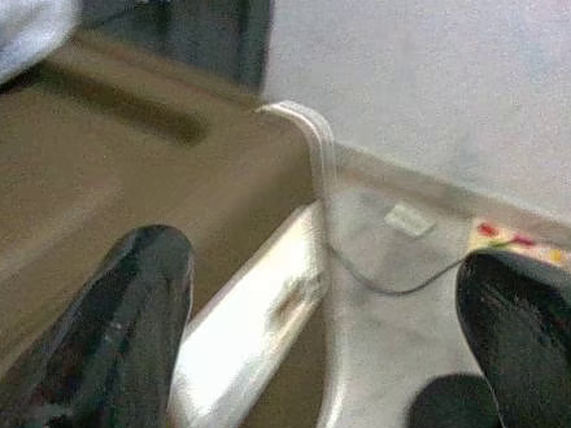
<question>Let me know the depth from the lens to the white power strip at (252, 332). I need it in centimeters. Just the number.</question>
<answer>20.8</answer>
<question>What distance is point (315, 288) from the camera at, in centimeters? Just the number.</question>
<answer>26.3</answer>
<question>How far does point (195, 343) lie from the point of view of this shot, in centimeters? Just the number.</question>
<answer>17.3</answer>
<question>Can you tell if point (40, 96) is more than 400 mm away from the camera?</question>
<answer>no</answer>
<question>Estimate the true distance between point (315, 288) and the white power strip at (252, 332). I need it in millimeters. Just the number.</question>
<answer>63</answer>
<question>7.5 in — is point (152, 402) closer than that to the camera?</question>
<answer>yes</answer>
